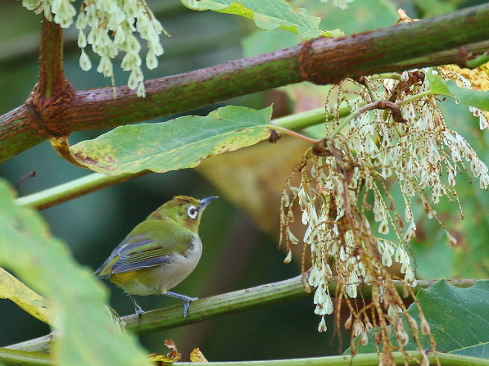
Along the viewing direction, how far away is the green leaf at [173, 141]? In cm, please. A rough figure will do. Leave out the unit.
53

